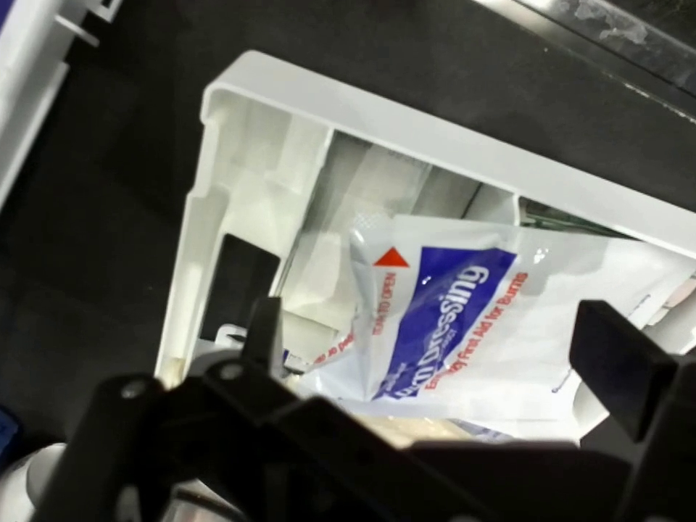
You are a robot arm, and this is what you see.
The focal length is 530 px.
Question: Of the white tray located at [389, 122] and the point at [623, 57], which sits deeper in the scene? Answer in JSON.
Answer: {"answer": "point at [623, 57]"}

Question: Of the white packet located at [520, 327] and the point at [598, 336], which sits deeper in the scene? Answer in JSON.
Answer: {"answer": "white packet located at [520, 327]"}

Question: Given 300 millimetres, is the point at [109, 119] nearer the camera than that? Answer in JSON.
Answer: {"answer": true}

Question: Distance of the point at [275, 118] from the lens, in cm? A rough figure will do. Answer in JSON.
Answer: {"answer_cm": 20}

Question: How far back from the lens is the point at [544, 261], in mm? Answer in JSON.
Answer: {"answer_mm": 185}

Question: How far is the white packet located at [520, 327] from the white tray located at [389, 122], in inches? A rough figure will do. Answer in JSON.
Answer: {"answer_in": 4}

